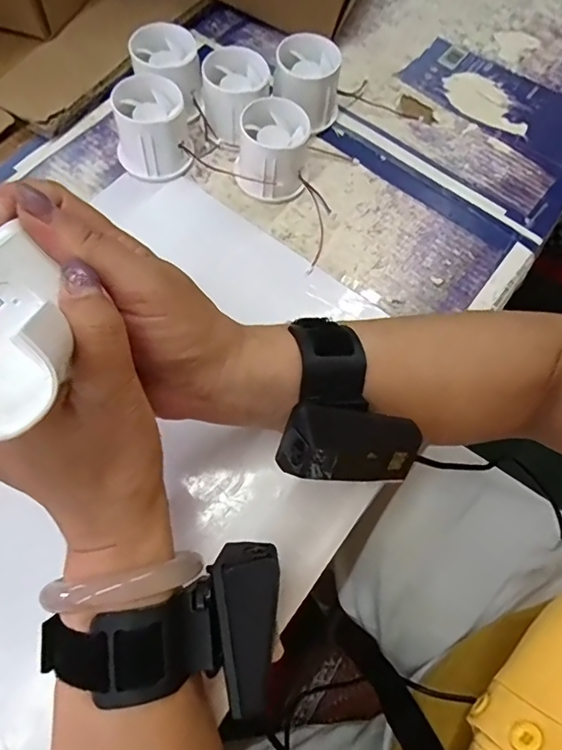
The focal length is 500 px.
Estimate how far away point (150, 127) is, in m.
0.352
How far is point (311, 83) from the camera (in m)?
0.380
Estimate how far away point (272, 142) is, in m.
0.353
